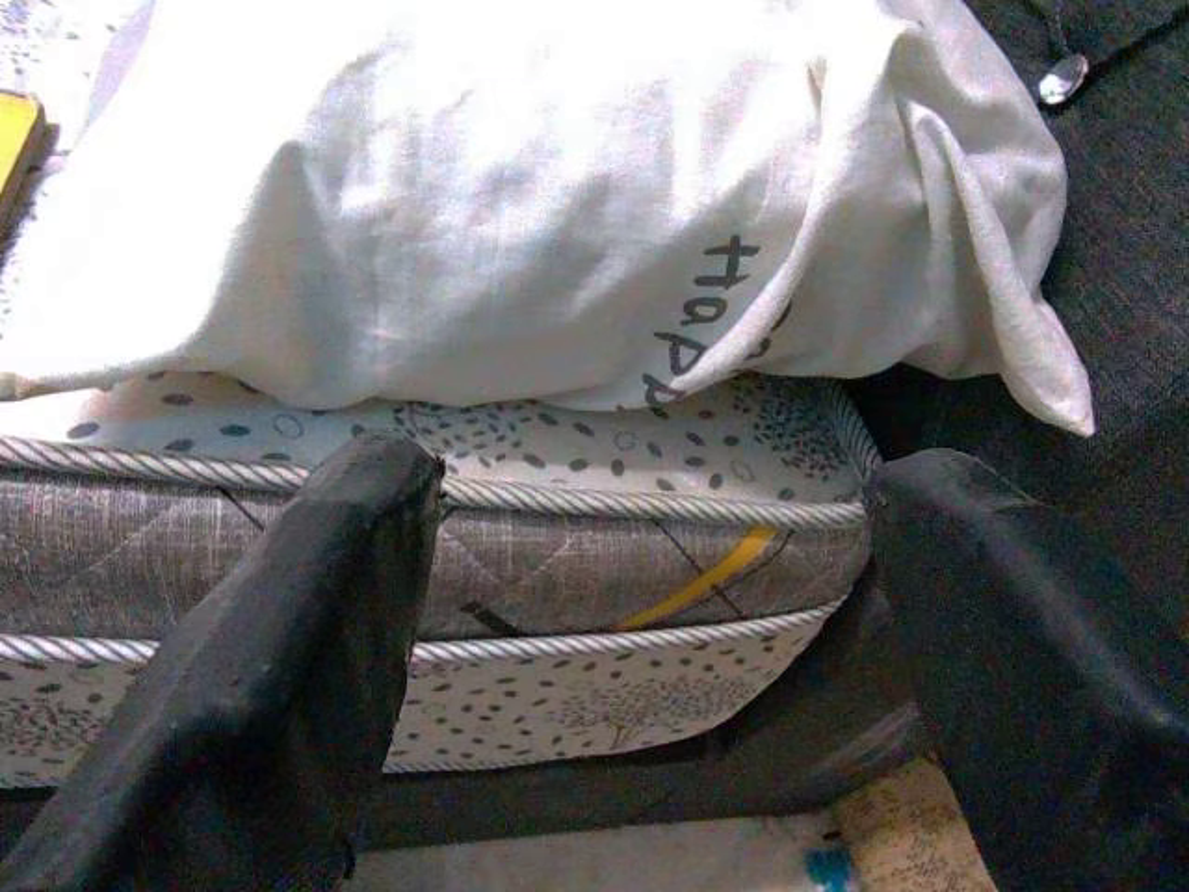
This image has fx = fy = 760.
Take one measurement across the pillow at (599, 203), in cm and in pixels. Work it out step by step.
Physical span ≈ 39.3 cm
Edge pixels: (39, 184), (1062, 219)
Apparent span = sqrt((1062 - 39)^2 + (219 - 184)^2) = 1024 px
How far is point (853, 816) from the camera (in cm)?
66.6
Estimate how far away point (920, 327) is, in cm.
26.6
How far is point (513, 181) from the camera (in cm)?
22.5
